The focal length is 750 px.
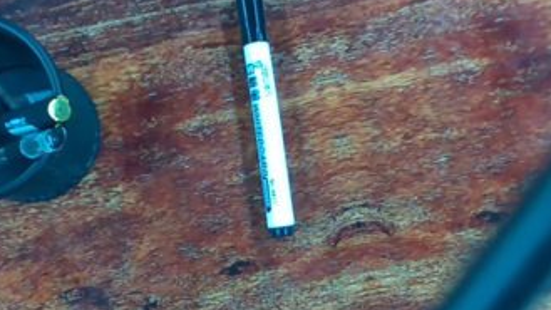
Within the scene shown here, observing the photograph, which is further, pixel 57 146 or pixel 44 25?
pixel 44 25

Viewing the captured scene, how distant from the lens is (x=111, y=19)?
0.463 meters

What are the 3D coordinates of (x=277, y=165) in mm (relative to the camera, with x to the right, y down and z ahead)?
(1, 6, 441)

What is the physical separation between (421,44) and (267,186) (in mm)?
126

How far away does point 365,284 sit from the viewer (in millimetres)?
447

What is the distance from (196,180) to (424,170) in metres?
0.136

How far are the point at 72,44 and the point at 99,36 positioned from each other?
17 mm

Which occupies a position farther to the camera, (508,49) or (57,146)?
(508,49)

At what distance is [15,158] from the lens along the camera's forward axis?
1.327 ft

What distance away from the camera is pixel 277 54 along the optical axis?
46.0 cm

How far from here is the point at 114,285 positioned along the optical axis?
17.67 inches

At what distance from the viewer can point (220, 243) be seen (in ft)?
1.478

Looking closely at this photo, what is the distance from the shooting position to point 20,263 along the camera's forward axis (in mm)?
451

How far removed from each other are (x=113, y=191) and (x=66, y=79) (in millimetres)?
71

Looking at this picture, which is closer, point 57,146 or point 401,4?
point 57,146

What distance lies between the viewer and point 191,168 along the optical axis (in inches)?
17.90

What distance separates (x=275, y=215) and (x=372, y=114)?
8.5cm

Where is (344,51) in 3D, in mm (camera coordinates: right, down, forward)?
(41, -62, 459)

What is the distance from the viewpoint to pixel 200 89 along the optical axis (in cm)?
45.9

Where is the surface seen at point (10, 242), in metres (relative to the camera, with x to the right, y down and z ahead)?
(-0.159, 0.052, 0.452)

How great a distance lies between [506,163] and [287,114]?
0.437 ft
